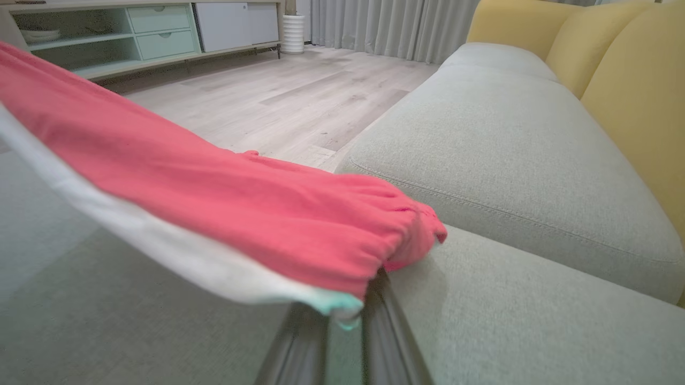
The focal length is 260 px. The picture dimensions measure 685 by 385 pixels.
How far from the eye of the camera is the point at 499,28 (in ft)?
6.544

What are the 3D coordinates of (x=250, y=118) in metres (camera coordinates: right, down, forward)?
(-0.512, -0.525, 1.452)

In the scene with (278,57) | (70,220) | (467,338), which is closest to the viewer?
(467,338)

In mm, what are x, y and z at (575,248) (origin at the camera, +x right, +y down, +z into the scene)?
(317, 47, 350)

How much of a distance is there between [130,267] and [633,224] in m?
0.594

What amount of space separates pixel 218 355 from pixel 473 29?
2.782 meters

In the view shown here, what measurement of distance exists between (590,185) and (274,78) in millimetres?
2218

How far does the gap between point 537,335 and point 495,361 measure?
4.6 cm

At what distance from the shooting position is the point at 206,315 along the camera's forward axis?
176 mm

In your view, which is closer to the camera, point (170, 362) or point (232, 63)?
point (170, 362)

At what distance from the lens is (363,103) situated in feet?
5.761

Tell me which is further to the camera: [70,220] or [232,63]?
[232,63]

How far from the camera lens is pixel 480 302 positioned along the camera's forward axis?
0.203 metres

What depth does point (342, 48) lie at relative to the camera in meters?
3.474

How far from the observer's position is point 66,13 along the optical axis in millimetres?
1357

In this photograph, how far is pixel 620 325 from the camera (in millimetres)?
199

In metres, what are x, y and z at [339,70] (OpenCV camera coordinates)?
(-0.031, -1.355, 2.470)

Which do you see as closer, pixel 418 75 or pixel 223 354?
pixel 223 354

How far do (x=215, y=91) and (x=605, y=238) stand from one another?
2.081 meters

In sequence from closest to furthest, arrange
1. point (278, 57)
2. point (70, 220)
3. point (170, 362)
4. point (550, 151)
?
point (170, 362)
point (70, 220)
point (550, 151)
point (278, 57)

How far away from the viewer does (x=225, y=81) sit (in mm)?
1979

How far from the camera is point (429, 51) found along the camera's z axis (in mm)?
3039
